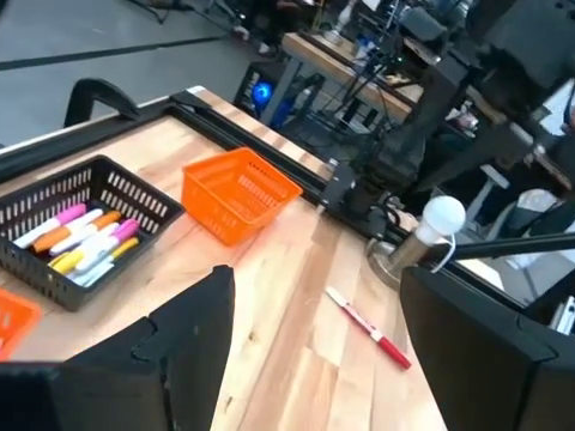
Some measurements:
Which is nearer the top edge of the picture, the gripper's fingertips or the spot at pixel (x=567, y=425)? the gripper's fingertips
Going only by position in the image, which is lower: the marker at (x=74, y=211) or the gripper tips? the gripper tips
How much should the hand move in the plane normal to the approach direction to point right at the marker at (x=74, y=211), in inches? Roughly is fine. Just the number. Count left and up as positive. [9, -3]
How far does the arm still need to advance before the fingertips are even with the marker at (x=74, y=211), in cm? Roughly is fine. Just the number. 27
